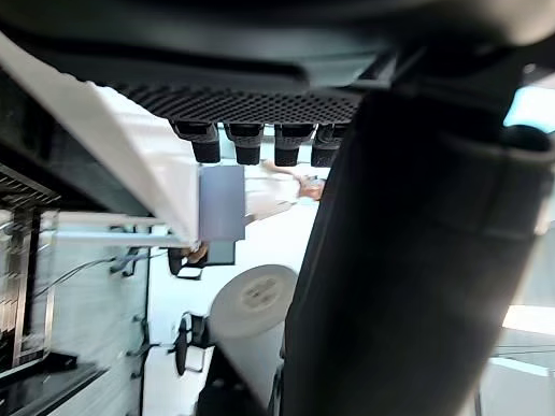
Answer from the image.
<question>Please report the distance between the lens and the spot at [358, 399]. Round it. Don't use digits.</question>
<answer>Six centimetres.</answer>
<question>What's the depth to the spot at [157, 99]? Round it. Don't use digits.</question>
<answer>Eight centimetres.</answer>
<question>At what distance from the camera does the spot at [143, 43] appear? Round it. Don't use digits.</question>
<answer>Five centimetres.</answer>
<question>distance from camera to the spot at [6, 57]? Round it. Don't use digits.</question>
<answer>Fourteen centimetres.</answer>
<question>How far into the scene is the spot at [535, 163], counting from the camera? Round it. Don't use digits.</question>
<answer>Five centimetres.</answer>
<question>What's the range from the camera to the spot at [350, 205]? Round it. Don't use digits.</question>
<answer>Six centimetres.</answer>
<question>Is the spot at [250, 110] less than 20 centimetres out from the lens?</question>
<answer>Yes.</answer>
